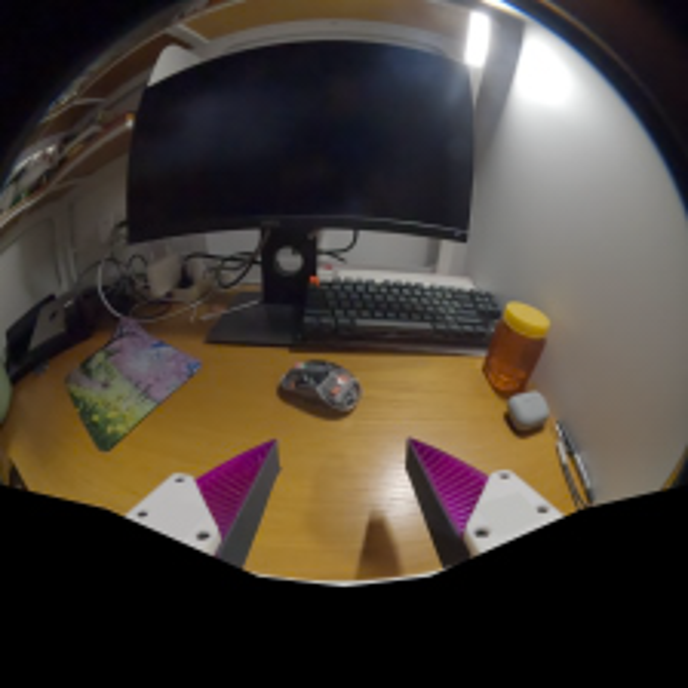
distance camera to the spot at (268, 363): 37.8 cm
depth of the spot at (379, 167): 30.0 cm
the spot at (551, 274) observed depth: 30.6 cm
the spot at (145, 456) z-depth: 21.9 cm
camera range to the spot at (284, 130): 26.7 cm
